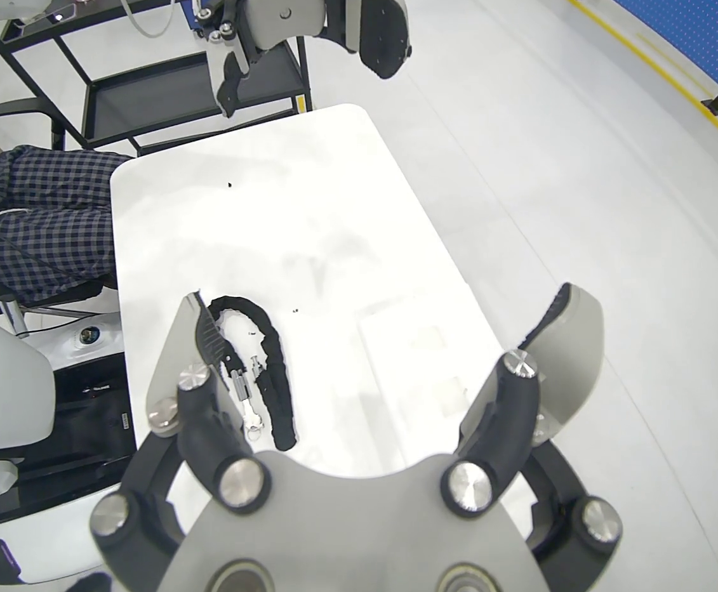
Prompt: Roughly how far is the spot at pixel (447, 125) from the spot at pixel (164, 427) in the actual scene?
Response: The estimated distance from the spot at pixel (164, 427) to the spot at pixel (447, 125) is 184 centimeters.

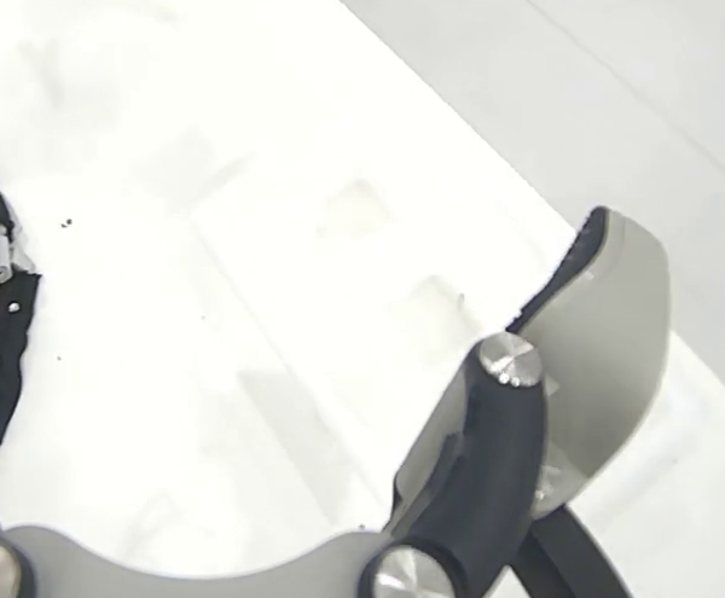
Prompt: Roughly how far is the spot at pixel (183, 57) from the spot at pixel (387, 226) in the actual scene?
Response: The estimated distance from the spot at pixel (387, 226) to the spot at pixel (183, 57) is 23 centimeters.

